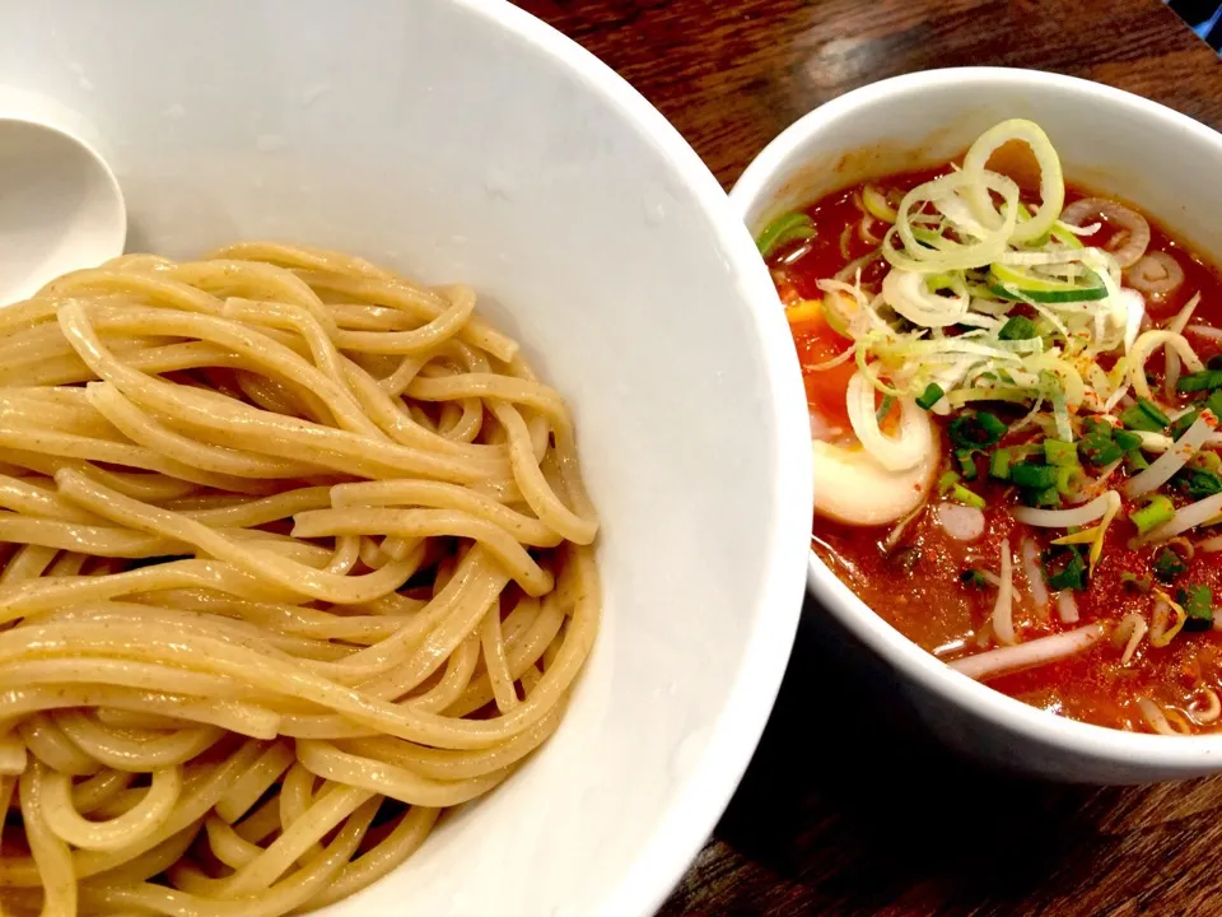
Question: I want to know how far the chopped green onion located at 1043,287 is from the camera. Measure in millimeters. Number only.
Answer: 321

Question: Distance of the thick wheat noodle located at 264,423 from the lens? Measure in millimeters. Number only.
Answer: 258

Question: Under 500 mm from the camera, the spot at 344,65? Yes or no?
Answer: yes

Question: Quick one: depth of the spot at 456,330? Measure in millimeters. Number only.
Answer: 277

